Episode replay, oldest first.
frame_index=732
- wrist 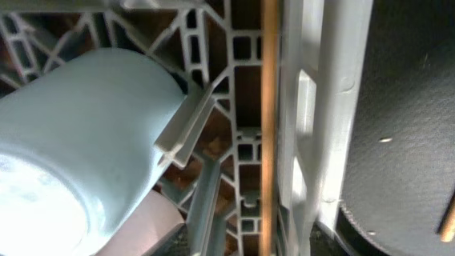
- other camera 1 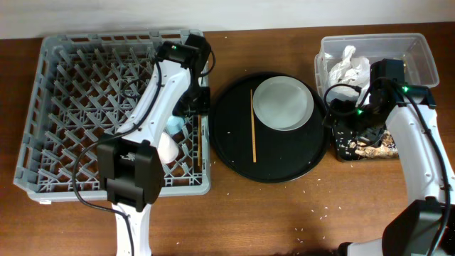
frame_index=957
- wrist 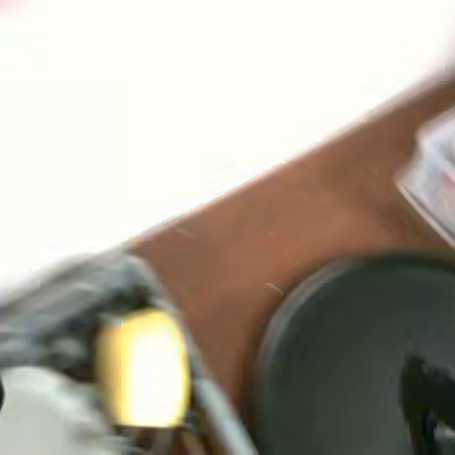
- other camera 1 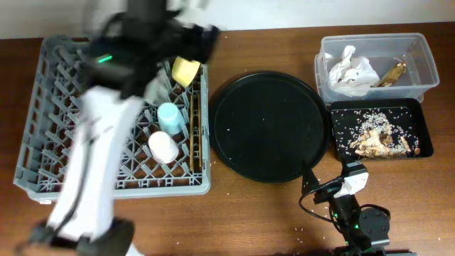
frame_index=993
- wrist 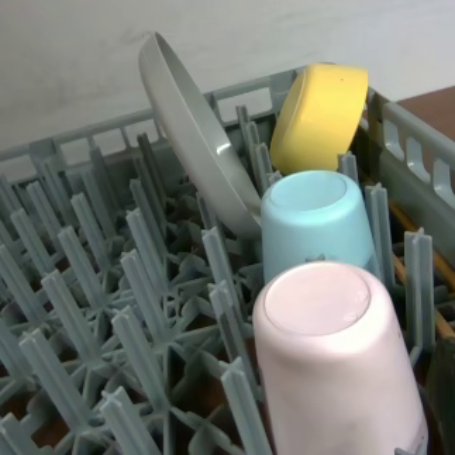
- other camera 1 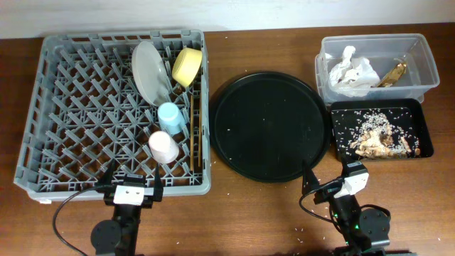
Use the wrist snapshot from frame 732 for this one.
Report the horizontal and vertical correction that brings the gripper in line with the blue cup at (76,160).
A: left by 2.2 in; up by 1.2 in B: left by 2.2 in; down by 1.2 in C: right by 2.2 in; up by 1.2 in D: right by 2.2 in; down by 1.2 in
A
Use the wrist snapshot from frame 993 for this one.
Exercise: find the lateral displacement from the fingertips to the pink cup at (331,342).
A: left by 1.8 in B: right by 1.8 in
B
